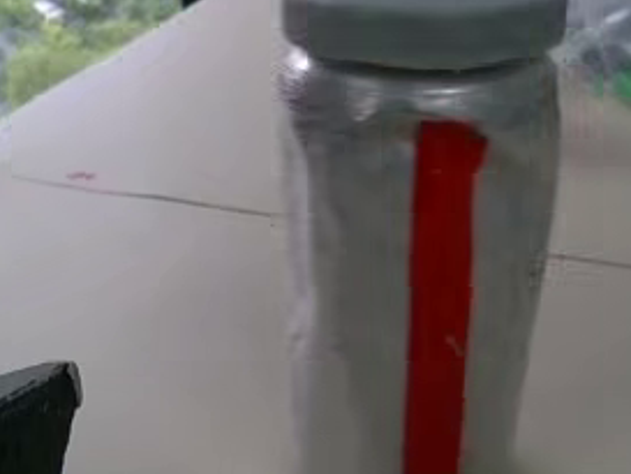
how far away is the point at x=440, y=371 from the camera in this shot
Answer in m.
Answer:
0.171 m
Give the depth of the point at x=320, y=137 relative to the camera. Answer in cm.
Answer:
15.9 cm
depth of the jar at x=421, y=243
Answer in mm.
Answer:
161 mm
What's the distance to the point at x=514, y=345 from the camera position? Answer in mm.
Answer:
176 mm
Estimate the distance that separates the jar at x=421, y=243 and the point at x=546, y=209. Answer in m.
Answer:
0.026 m
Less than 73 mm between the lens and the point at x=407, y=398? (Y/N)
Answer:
N
